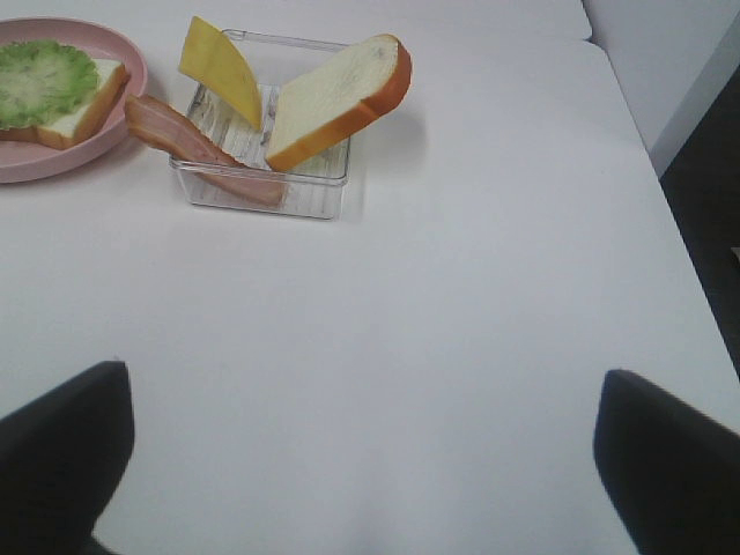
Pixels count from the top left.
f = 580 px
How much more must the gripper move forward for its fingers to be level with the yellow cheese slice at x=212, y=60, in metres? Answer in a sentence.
Only counting the approach direction, the yellow cheese slice at x=212, y=60 is forward of the fingertip plane by 0.419 m.

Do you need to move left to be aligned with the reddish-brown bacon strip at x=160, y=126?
Yes.

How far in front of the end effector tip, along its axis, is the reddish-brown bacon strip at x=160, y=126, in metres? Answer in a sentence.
Ignoring sideways offset, the reddish-brown bacon strip at x=160, y=126 is ahead of the fingertips along the gripper's pointing direction by 0.322 m.

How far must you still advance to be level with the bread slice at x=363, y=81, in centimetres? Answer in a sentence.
To be level with the bread slice at x=363, y=81, the gripper must still advance 36.2 cm.

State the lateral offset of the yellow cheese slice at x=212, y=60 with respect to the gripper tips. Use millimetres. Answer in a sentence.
Compared with the fingertips, the yellow cheese slice at x=212, y=60 sits off to the side by 124 mm to the left.

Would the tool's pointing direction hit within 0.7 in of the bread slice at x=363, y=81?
No.

